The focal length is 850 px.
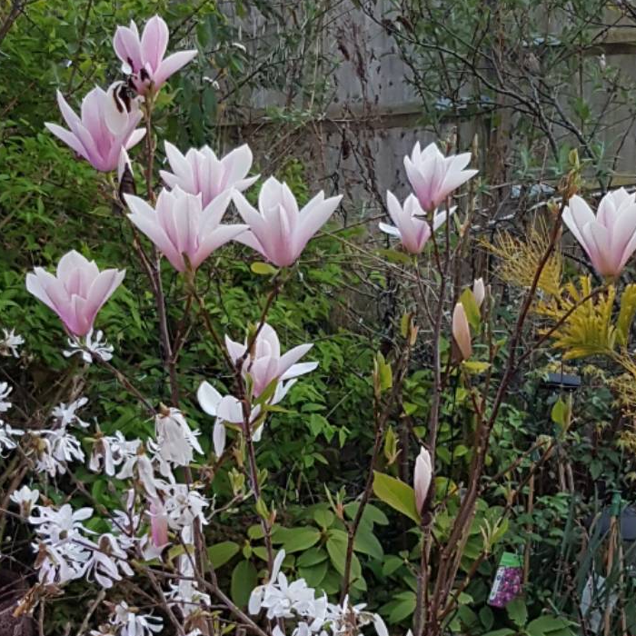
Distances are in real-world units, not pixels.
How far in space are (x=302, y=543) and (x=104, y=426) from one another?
498mm

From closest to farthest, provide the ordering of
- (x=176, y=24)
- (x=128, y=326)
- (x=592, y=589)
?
(x=592, y=589) < (x=128, y=326) < (x=176, y=24)

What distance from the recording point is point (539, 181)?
235cm

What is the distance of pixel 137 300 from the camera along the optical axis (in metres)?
2.05

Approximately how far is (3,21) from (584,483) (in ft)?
5.90

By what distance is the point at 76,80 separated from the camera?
211 centimetres

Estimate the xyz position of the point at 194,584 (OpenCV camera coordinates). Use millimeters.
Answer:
(-107, 231, 741)

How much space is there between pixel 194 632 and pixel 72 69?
161 centimetres

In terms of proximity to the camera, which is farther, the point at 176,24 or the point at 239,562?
the point at 176,24

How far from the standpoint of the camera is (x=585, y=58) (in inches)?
119

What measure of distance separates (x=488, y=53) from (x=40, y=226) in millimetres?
1511

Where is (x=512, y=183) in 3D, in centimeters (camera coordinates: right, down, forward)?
(54, -37, 236)

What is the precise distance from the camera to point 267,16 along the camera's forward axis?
280 cm

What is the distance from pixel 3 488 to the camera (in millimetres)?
1861

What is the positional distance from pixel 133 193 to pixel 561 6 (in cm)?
218

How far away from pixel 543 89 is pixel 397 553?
153 cm

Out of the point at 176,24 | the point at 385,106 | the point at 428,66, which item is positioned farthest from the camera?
the point at 385,106

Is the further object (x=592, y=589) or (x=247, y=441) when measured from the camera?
(x=592, y=589)

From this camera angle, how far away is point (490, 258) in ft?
8.50

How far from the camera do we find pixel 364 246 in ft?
8.25

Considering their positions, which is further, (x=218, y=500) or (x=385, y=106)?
(x=385, y=106)

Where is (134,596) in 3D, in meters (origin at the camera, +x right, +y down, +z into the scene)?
(-0.39, 0.59, 1.82)

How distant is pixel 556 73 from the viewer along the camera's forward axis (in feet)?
9.04
